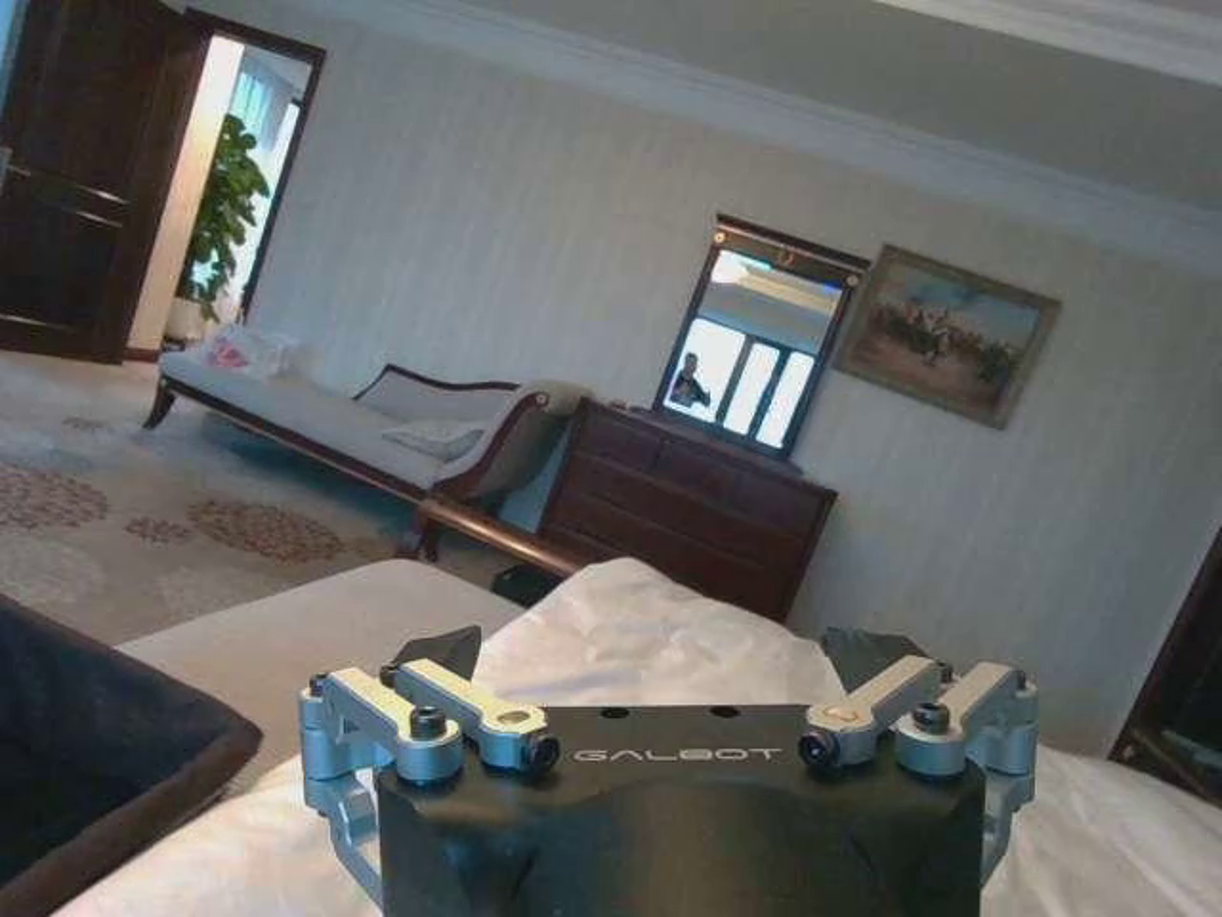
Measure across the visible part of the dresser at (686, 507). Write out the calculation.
Physical size: about 148.9 cm
Opposite edges: (562, 467), (812, 549)
Apparent size = sqrt((812 - 562)^2 + (549 - 467)^2) = 263 px
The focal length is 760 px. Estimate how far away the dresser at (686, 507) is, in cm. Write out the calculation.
Depth = focal length * physical size / apparent size = 760 * 148.9 / 263 = 430.3 cm
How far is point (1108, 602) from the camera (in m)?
4.528
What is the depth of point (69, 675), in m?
0.874
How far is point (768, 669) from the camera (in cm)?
158.2
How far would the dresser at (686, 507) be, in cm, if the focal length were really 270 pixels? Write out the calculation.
Depth = focal length * physical size / apparent size = 270 * 148.9 / 263 = 152.9 cm
